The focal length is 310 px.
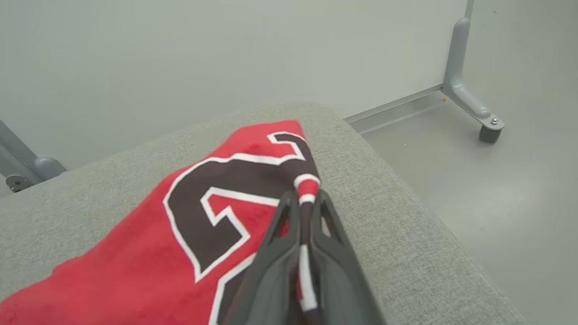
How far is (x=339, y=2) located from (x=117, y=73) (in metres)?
0.440

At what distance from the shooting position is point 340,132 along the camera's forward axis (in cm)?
30.9

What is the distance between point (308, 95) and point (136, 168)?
0.493m

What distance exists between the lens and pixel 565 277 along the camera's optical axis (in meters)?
0.452

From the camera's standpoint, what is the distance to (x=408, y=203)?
228 mm

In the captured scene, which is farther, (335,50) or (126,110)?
(335,50)

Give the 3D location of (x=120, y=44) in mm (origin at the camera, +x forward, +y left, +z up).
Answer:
(528, 287, 201)

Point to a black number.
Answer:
(216, 241)

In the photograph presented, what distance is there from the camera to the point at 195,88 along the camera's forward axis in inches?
24.42

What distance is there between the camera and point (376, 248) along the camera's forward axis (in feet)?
0.656

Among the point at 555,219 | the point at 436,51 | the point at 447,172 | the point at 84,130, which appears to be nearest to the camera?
the point at 555,219

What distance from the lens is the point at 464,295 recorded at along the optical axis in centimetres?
17.1

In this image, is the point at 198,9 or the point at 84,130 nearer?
the point at 198,9

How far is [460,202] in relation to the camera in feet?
1.957

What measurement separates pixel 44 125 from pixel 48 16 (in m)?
0.201

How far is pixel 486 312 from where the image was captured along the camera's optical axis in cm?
16.2

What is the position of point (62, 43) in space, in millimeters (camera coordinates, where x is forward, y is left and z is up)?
(496, 367, 193)

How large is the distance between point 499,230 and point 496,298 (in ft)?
1.488
